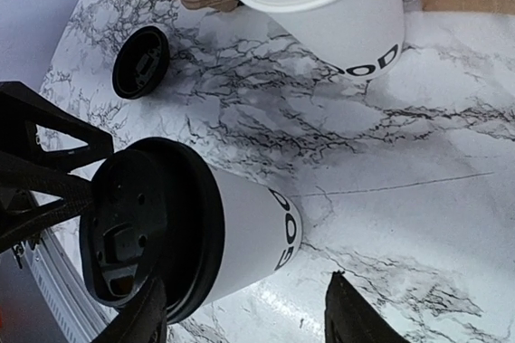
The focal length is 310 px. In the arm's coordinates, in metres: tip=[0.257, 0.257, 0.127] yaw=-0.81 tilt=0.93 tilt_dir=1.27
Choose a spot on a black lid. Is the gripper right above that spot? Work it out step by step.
Black lid: at (142, 61)
Where the gripper would land: (342, 260)
Gap right in the image ≈ -0.214 m
Gap up in the image ≈ 0.218 m
Image right, in the arm's axes = (cos(yaw), sin(yaw)) = (cos(-0.81), sin(-0.81)) = (0.689, -0.724)
Image up, in the arm's axes = (-sin(yaw), cos(yaw)) = (0.724, 0.689)
Move = gap right × image right + gap up × image up = -0.214 × (0.689, -0.724) + 0.218 × (0.724, 0.689) = (0.010, 0.305) m
Target = tip + move = (0.257, 0.257) + (0.010, 0.305) = (0.267, 0.562) m
Length of the move = √(0.010² + 0.305²) = 0.305 m
Lined up (within 0.02 m)? 0.305 ≥ 0.02, so no
